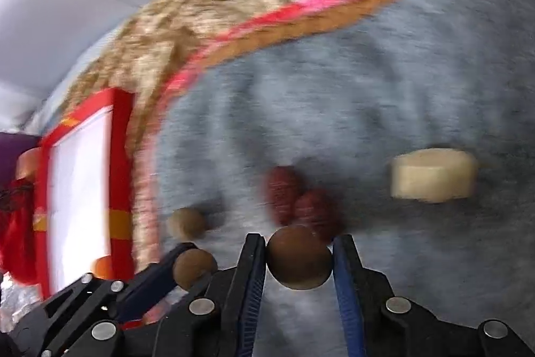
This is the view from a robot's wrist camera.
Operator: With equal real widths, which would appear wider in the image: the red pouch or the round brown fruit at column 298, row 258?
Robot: The round brown fruit
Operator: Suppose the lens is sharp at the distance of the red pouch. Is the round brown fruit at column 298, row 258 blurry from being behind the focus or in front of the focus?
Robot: In front of the focus
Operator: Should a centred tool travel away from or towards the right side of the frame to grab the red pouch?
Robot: Away from
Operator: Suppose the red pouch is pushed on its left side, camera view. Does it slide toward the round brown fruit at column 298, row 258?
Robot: Yes
